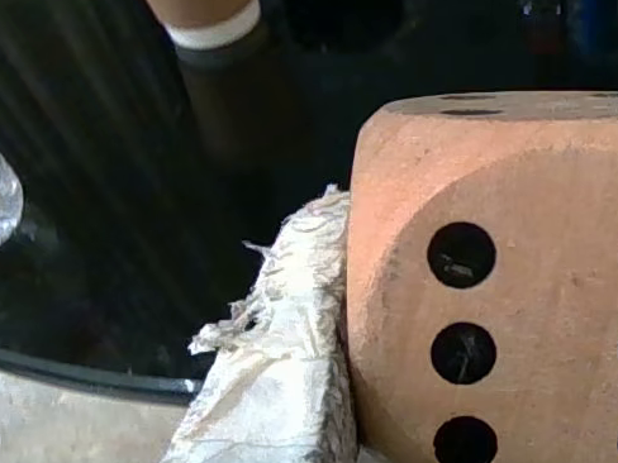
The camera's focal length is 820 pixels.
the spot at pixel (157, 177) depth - 454 mm.
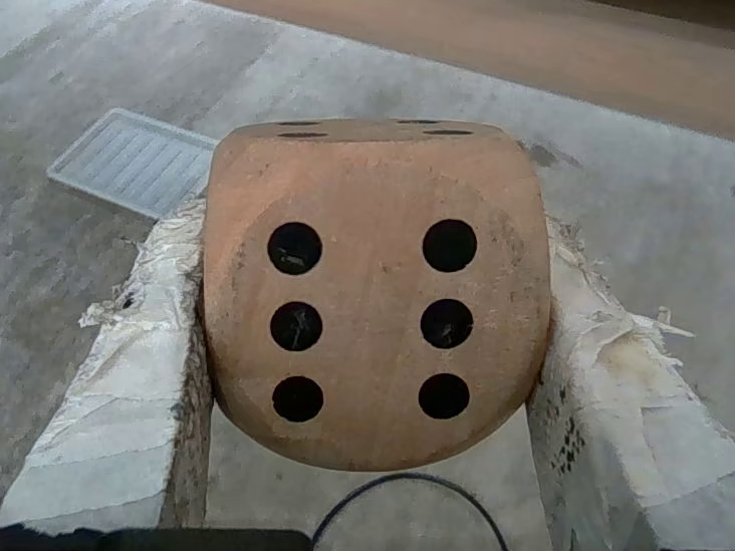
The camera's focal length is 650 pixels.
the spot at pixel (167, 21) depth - 1300 mm.
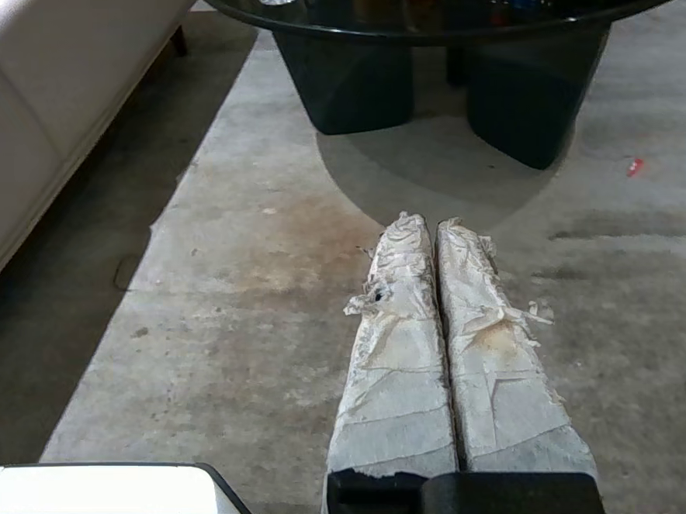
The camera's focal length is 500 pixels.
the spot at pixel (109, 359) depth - 892 mm.
